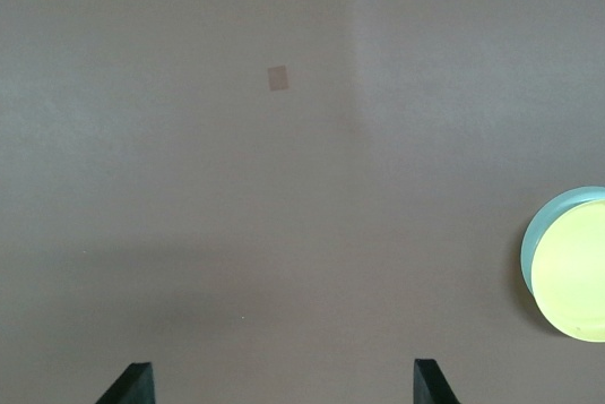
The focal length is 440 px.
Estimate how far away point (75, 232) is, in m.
0.579
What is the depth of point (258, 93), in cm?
56.1
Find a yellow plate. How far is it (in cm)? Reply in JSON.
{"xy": [602, 259], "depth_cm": 56.2}
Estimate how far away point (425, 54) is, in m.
0.556
